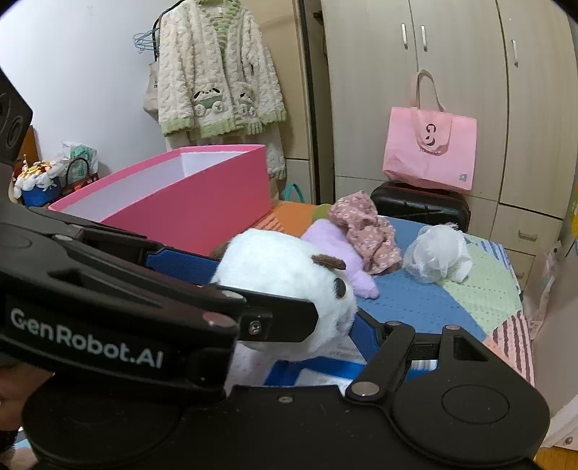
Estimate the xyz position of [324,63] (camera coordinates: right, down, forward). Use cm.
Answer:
(19.4, -91.5, 106.9)

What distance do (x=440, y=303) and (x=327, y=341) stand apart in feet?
0.551

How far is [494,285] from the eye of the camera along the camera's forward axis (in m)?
0.230

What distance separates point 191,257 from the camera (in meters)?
0.150

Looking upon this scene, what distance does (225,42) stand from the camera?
825mm

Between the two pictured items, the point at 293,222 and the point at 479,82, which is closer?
the point at 293,222

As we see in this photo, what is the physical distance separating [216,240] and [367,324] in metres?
0.255

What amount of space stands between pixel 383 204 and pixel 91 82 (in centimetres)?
149.5

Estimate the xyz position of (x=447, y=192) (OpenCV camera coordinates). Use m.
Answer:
(0.551, -0.198, 0.774)

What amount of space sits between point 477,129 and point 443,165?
0.184 meters

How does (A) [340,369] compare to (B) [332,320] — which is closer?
(B) [332,320]

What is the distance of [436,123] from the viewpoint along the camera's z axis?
0.707 metres

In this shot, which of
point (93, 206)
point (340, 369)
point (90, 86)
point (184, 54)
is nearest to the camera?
point (340, 369)

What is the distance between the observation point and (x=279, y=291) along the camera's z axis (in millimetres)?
105

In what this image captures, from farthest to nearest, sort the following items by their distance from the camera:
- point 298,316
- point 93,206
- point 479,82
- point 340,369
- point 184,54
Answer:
point 184,54, point 479,82, point 93,206, point 340,369, point 298,316

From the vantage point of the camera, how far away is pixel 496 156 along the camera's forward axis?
2.280 feet

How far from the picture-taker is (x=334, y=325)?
0.114 m

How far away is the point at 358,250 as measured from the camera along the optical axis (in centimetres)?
25.8

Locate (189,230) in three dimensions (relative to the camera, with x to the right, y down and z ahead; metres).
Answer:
(-0.104, -0.023, 0.285)

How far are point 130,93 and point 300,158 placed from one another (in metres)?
1.017

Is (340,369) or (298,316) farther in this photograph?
(340,369)

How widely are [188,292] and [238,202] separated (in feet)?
0.977

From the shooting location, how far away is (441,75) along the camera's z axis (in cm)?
66.4
